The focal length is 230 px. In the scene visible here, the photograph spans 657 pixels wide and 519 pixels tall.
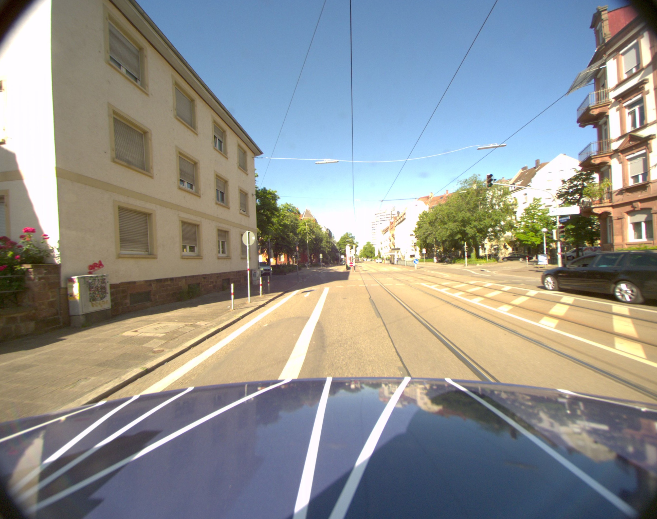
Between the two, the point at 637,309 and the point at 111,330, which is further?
the point at 637,309

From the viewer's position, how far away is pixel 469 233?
3210cm

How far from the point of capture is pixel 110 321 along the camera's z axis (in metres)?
6.83

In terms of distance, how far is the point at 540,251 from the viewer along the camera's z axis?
157ft

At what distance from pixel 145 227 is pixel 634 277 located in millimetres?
15045

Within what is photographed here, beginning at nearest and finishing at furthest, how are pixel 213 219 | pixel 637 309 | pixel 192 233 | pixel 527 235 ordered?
pixel 637 309 → pixel 192 233 → pixel 213 219 → pixel 527 235

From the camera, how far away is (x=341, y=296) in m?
11.3

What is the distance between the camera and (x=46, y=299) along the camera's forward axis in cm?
554

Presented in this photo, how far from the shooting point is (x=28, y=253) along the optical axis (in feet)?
18.4

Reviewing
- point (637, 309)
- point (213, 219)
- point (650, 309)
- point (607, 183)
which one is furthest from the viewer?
point (607, 183)

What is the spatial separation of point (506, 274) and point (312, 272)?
24355 millimetres

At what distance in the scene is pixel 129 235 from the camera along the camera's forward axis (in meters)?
7.81

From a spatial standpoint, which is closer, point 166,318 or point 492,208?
point 166,318

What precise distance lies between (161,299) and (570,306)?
14.0 metres

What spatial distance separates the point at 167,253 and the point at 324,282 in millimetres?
11412

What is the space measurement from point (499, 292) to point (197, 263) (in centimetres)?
1402

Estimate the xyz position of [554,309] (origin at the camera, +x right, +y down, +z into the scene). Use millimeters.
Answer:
(6908, 1448, 7083)

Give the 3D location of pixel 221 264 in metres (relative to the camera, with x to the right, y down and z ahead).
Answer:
(-6.05, 0.11, 12.92)

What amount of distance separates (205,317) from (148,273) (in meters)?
2.98

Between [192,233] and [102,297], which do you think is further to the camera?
[192,233]

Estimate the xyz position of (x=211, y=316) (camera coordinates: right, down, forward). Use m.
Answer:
(-3.89, 1.79, 7.59)

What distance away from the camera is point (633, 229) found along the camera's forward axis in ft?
51.8

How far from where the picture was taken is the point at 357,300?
1011cm
